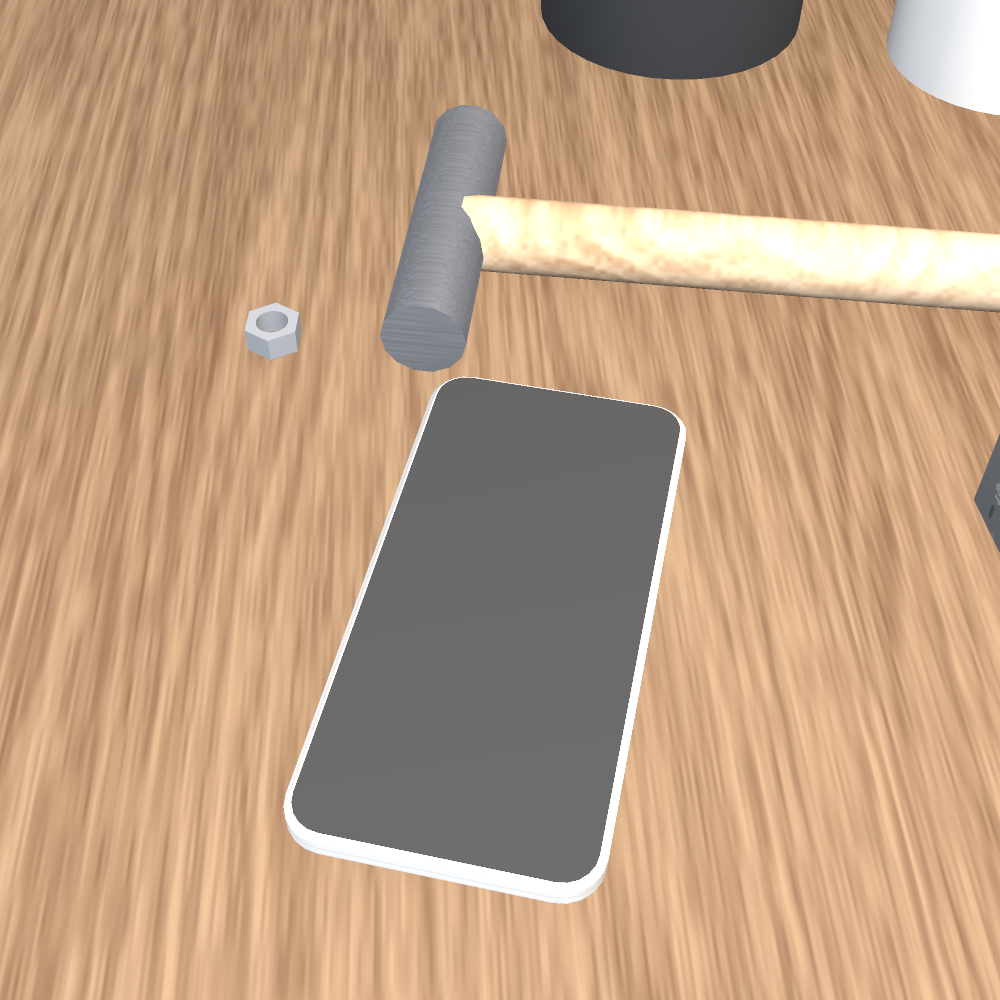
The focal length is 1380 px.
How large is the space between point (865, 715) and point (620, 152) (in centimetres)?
25.2

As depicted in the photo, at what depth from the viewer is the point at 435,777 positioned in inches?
12.98

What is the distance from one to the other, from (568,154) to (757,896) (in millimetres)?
297

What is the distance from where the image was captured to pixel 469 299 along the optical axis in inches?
17.00

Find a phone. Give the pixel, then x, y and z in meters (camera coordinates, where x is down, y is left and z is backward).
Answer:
[497,645], at (0.038, 0.001, -0.356)

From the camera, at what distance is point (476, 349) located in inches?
17.43

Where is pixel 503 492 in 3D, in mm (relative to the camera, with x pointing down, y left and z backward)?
(-2, -1, -391)

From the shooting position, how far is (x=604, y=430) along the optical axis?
40.7cm

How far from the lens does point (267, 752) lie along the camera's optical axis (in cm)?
34.4

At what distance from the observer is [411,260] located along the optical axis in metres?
0.434

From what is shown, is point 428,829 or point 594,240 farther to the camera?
point 594,240

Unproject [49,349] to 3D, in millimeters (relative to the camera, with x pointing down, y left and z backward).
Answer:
(-48, 144, -442)

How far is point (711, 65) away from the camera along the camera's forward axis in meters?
0.546

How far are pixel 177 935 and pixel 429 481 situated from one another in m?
0.142

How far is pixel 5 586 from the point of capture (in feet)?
1.240

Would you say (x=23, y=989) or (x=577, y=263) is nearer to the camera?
(x=23, y=989)

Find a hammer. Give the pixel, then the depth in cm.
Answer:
(642, 249), 44.6 cm

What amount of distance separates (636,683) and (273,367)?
16.4 cm

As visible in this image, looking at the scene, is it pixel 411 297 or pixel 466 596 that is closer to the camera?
pixel 466 596
